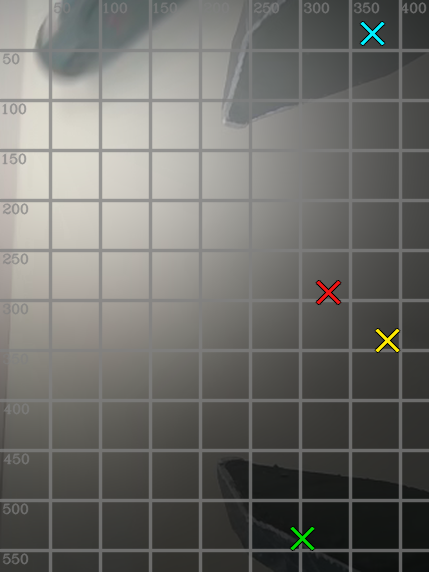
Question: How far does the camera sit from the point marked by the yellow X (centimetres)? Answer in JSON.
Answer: {"result_cm": 16.5}

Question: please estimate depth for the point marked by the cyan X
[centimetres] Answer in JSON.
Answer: {"result_cm": 8.0}

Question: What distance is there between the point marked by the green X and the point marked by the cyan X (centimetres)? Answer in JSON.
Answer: {"result_cm": 7.2}

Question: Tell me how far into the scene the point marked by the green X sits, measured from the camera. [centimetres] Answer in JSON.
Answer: {"result_cm": 6.4}

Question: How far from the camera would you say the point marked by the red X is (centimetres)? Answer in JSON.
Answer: {"result_cm": 18.1}

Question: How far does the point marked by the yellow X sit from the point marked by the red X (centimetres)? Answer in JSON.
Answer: {"result_cm": 2.6}

